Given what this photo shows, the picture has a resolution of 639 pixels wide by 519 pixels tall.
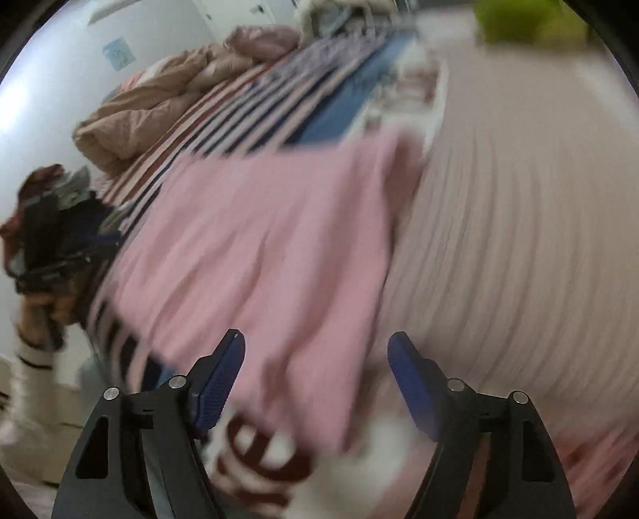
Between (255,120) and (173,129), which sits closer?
(255,120)

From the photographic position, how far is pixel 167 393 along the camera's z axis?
6.3 centimetres

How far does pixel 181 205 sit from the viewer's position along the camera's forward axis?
274 millimetres

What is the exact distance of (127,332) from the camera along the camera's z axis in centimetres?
24.4

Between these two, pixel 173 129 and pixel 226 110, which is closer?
pixel 226 110

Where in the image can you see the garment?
(255, 240)

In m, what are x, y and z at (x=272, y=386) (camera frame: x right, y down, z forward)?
(-0.027, 0.075, 0.145)

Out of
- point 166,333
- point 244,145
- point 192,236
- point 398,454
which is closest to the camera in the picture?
point 398,454

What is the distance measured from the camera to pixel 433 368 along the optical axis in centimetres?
7.6

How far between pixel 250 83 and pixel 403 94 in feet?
1.870

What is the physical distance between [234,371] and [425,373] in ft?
0.240

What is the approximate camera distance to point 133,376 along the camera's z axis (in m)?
0.213

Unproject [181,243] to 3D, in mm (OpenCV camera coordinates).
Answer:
(-150, -31, 250)

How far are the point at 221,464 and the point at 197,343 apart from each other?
10.6 centimetres

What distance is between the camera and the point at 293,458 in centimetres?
12.4

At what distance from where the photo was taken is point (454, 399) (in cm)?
6.0

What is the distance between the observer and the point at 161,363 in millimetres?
207

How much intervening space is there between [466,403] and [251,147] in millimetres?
414
